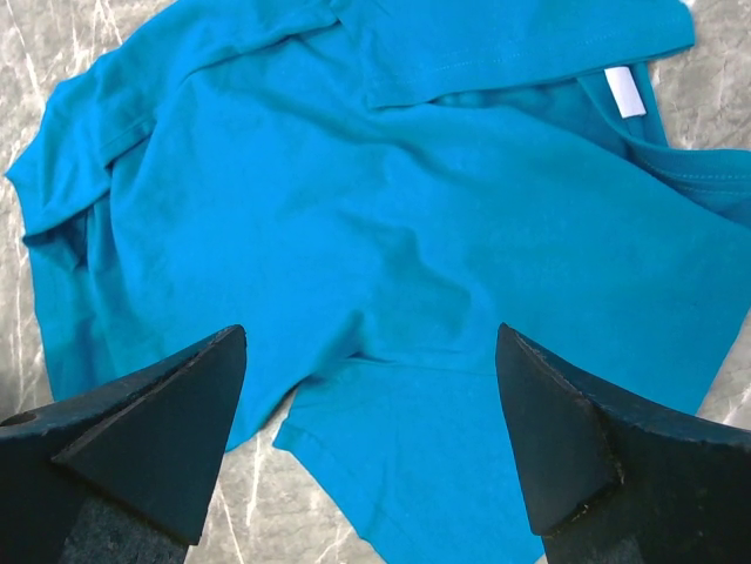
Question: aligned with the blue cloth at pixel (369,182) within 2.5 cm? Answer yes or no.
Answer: No

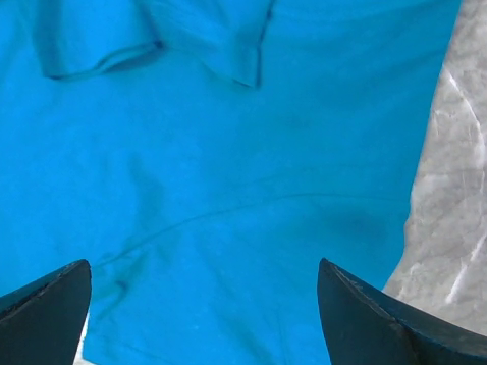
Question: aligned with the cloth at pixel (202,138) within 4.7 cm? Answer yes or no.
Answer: Yes

